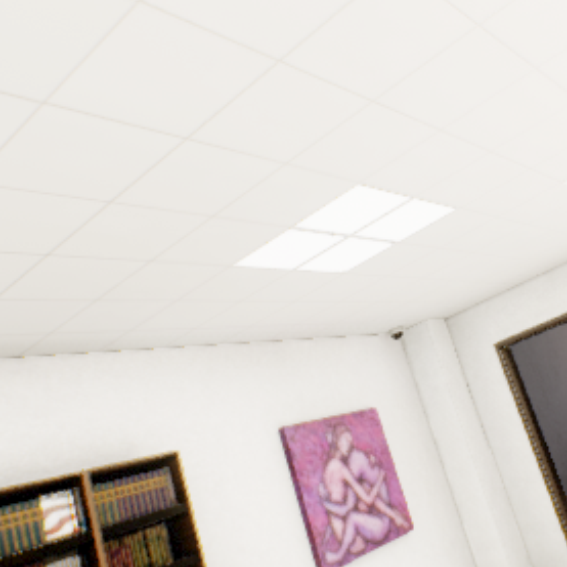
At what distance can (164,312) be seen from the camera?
14.2 ft

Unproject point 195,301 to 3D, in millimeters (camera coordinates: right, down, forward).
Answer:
(-499, 115, 4286)

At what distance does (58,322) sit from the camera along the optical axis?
4.00 m

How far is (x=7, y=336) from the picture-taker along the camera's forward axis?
4005mm

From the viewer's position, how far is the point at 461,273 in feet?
17.9

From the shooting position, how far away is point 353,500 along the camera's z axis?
5623 millimetres

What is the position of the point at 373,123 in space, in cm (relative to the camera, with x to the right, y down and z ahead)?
(39, -66, 269)

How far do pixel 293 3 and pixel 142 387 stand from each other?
344 centimetres

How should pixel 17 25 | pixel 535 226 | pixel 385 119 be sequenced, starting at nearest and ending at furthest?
1. pixel 17 25
2. pixel 385 119
3. pixel 535 226

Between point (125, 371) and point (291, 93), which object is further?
point (125, 371)

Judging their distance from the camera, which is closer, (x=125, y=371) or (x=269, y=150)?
(x=269, y=150)

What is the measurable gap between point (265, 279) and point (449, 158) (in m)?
1.51

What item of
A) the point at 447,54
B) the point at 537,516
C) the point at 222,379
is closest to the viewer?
the point at 447,54

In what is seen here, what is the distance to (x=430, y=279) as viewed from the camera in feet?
17.6

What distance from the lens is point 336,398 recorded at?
20.1 ft

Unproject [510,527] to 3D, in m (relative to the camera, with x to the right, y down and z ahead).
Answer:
(2.36, 2.53, 6.43)

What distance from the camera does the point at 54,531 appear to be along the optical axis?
12.3 ft

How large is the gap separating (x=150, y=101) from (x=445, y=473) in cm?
560

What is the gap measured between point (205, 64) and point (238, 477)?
142 inches

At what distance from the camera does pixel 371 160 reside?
118 inches

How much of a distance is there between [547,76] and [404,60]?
2.53 ft

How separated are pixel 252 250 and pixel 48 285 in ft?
3.25

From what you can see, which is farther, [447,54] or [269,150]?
[269,150]
